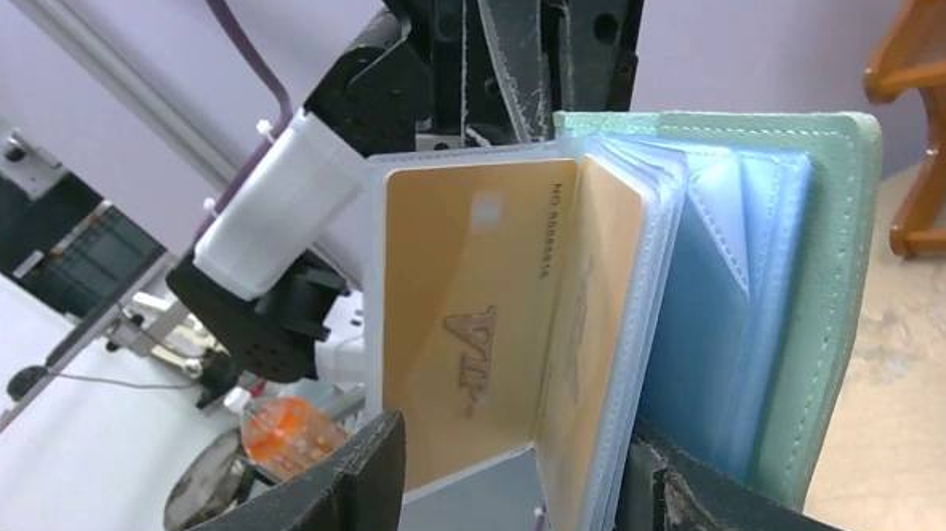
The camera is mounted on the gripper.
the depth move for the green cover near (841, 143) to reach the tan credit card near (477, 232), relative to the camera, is farther
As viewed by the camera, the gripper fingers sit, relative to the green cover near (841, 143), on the left.
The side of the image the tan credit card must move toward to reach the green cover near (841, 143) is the right.
